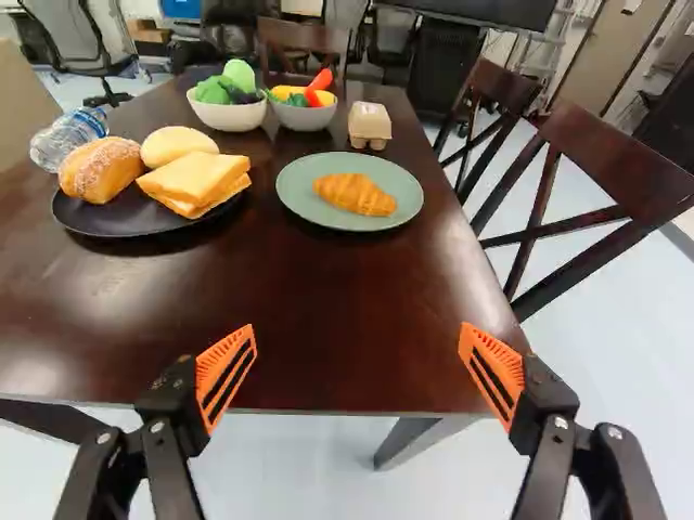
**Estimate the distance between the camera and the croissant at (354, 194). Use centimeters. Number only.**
40

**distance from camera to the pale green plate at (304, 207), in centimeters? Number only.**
40

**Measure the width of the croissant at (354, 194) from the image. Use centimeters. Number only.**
6

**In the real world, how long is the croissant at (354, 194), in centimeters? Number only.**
14

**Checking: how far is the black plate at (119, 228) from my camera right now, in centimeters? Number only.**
34

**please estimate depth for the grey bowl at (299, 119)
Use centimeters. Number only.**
58

